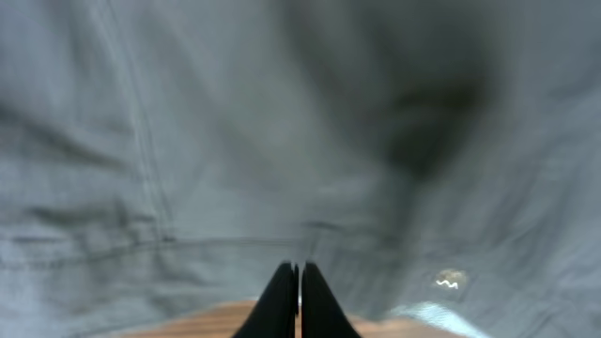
**how far is the grey cloth at x=358, y=135 off the gripper line vertically in the hand cam
A) 27 millimeters down B) 27 millimeters up**
B) 27 millimeters up

**Along the gripper's pointing direction, how far is the fingertip plane from the grey cloth at x=358, y=135?
A) 54 millimeters B) 119 millimeters C) 81 millimeters D) 37 millimeters**
A) 54 millimeters

**Sideways distance, fingertips to the grey cloth at x=358, y=135?
A) 25 millimeters to the left B) 25 millimeters to the right**
B) 25 millimeters to the right

